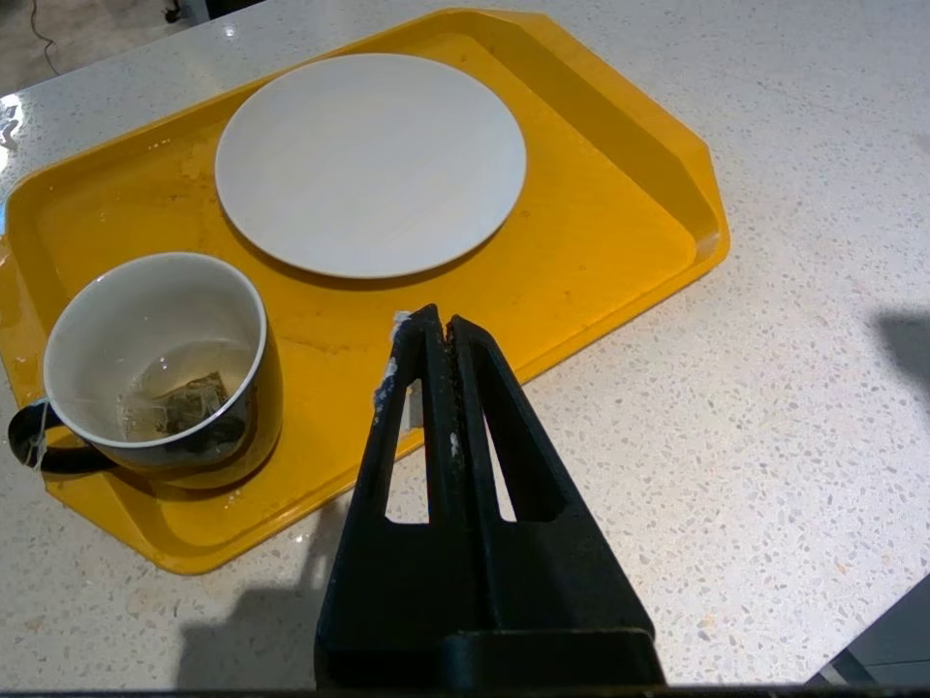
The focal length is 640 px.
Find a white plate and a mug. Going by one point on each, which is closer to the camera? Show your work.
White plate: at (373, 148), depth ≈ 43.1 cm
Mug: at (167, 318), depth ≈ 29.8 cm
Compare the depths: 29.8 < 43.1
Closer to the camera: mug
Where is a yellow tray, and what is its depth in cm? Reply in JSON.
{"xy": [610, 236], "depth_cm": 40.4}
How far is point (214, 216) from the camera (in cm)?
41.4
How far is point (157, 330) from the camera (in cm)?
30.0
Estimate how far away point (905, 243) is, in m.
0.400
